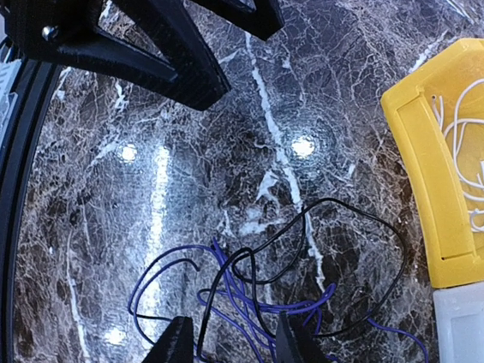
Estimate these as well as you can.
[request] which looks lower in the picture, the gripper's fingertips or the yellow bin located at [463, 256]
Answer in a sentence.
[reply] The gripper's fingertips are lower in the picture.
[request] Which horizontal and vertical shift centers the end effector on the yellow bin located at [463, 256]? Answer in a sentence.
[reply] To center the yellow bin located at [463, 256] on the tool axis, the gripper moves 0.115 meters to the right and 0.004 meters up.
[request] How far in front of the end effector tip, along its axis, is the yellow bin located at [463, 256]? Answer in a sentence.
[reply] The fingertips would draw even with the yellow bin located at [463, 256] after a forward move of 0.024 meters.
